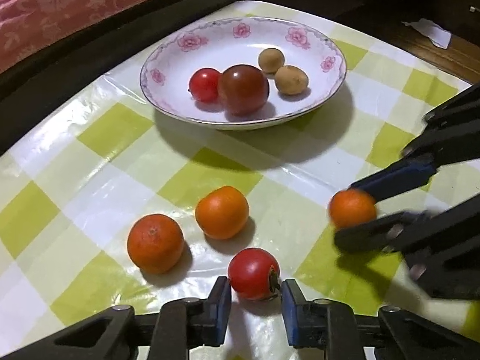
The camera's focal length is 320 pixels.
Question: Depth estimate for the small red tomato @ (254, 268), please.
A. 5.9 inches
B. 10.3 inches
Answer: A

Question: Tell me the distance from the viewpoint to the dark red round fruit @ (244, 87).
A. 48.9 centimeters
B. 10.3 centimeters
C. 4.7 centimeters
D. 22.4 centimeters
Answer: D

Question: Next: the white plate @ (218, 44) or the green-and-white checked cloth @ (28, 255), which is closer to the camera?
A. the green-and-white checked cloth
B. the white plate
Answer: A

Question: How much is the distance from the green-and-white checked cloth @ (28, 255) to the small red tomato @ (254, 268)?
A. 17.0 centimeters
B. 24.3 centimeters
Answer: A

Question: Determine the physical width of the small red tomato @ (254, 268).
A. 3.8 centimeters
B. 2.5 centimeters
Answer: B

